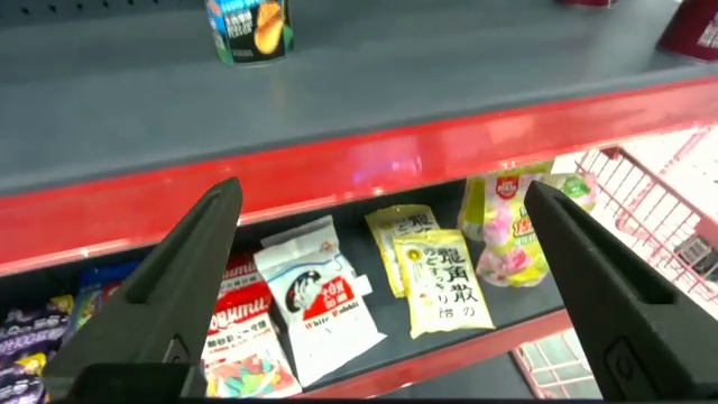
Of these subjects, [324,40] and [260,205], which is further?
[324,40]

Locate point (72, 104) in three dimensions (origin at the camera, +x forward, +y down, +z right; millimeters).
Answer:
(266, -75, -208)

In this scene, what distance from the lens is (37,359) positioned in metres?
0.530

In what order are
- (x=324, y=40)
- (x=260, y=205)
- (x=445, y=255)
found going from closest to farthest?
(x=260, y=205) < (x=324, y=40) < (x=445, y=255)

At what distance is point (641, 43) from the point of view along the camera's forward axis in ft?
1.087

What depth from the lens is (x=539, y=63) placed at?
301 mm

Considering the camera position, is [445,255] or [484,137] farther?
[445,255]

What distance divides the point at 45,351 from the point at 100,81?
46.9 cm

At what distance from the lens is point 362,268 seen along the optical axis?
2.166ft

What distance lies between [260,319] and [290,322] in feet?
0.145

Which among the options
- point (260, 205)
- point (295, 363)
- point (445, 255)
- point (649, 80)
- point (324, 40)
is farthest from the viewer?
point (445, 255)

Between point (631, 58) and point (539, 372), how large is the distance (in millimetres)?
861

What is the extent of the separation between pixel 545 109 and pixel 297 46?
0.714 feet

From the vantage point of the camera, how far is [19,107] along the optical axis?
267mm

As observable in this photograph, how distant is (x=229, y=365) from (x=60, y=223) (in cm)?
38.0

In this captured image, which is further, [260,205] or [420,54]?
[420,54]

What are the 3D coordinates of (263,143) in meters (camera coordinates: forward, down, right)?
(0.223, -0.039, -0.058)

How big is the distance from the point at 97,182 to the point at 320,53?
0.672 ft

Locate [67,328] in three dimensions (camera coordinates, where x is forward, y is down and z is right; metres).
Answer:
(0.549, 0.180, -0.435)

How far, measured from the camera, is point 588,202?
1.819 ft

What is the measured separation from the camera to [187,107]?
259 mm

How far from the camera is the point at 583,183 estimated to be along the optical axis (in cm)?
55.2

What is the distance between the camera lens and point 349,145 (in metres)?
0.231
